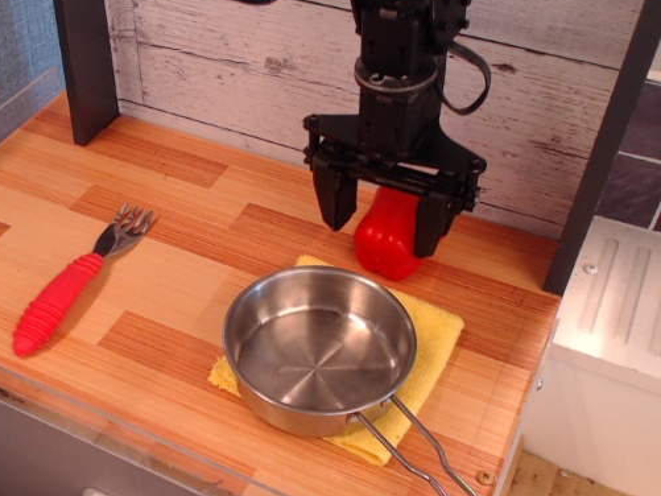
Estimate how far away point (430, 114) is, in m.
0.43
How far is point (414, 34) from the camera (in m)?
0.37
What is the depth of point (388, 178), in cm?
44.1
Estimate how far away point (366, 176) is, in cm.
44.9
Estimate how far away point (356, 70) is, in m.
0.40
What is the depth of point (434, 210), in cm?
42.6
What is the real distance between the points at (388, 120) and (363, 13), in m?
0.06
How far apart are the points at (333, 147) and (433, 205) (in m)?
0.07
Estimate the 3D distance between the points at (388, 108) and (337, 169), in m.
0.06
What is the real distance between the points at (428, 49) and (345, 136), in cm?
7.0
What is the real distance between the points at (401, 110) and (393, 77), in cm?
1.8
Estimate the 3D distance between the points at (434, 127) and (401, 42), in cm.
7.3
